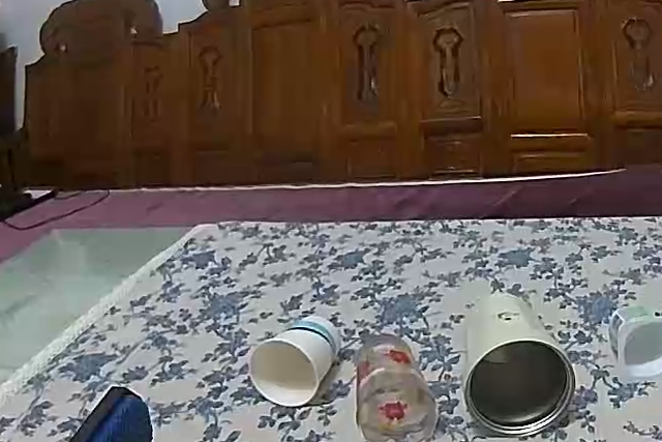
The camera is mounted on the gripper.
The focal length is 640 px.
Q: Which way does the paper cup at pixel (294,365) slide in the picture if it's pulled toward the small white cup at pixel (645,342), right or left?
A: right
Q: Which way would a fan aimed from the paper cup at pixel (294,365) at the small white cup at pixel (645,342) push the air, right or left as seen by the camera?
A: right
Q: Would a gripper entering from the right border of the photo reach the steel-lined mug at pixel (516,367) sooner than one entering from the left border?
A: yes
